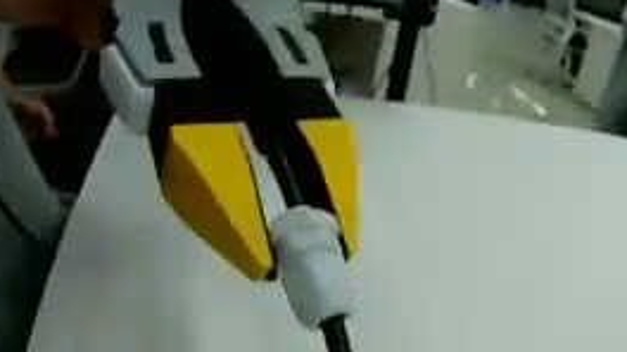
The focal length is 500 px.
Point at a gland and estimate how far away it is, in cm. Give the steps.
Location: (307, 260)
Opposite edges: (279, 274), (344, 258)
Apparent size = √((344 − 279)² + (274 − 258)²) = 67 px
Physical size ≈ 1.8 cm
Depth = focal length × physical size / apparent size = 500 × 1.8 / 67 = 13.4 cm
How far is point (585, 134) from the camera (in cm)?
79.4
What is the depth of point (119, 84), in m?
0.153
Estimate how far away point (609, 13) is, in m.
4.865
